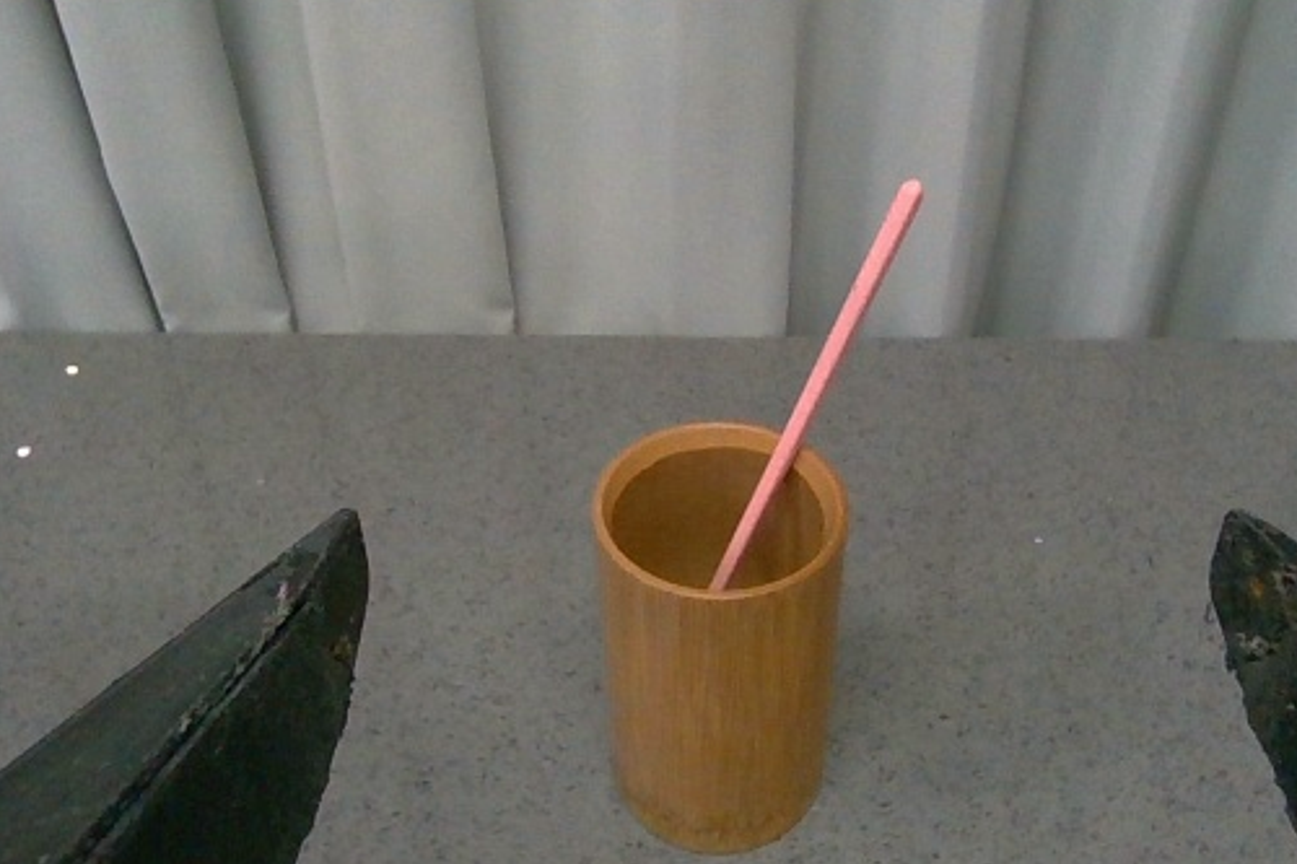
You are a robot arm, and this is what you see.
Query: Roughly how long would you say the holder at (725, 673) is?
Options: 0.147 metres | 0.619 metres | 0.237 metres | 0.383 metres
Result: 0.147 metres
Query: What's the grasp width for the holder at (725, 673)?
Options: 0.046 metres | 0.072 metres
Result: 0.072 metres
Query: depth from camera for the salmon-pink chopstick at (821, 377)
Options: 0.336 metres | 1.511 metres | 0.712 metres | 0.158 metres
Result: 0.336 metres
